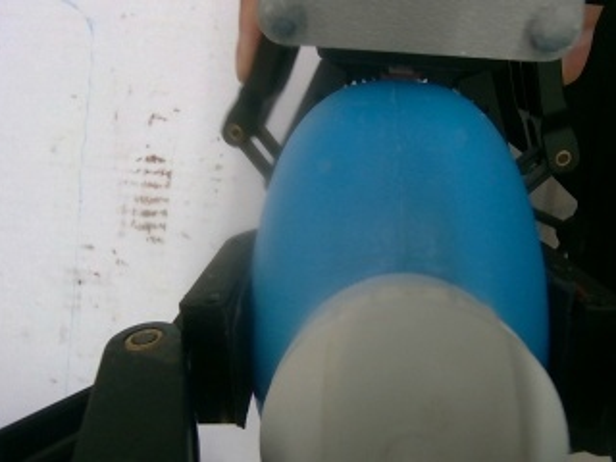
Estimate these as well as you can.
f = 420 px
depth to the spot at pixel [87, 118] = 35.8 cm
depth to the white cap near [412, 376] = 4.8 cm
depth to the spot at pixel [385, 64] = 9.1 cm
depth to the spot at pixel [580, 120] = 39.2 cm
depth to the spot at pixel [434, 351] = 4.8 cm
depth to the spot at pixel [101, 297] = 37.0 cm
